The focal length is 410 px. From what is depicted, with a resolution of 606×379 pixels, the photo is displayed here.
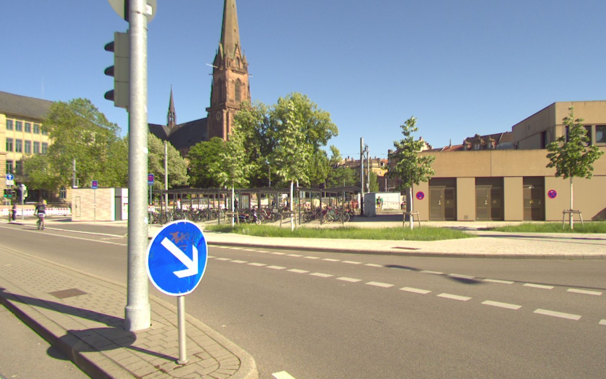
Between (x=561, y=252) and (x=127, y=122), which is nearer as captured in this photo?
(x=127, y=122)

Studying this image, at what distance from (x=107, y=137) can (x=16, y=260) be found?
246 ft

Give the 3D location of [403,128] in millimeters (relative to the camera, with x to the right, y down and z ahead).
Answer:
(5104, -2989, 20384)

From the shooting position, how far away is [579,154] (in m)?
18.5

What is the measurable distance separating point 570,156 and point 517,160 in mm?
7664

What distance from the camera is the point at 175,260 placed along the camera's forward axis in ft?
34.8

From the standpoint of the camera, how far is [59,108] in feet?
256

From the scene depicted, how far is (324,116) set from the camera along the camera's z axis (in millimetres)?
70717

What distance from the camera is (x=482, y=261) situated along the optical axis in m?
10.0

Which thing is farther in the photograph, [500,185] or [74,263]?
[500,185]

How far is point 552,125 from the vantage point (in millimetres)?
25580

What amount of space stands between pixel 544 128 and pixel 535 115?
6.87 ft

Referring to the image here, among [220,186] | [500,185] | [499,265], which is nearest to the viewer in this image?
[499,265]

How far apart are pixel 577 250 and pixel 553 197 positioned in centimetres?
1626

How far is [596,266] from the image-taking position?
28.7 ft

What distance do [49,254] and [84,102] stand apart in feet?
259

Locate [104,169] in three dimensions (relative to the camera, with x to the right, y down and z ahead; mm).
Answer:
(-36840, -3696, 79548)

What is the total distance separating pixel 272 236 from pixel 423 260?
829 centimetres

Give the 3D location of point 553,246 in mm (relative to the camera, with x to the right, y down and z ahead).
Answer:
(7918, 1760, 12355)

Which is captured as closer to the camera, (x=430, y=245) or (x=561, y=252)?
(x=561, y=252)

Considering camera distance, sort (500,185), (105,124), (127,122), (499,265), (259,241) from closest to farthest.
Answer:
1. (127,122)
2. (499,265)
3. (259,241)
4. (500,185)
5. (105,124)

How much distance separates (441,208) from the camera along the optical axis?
87.8ft

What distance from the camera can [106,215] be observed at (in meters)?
36.2
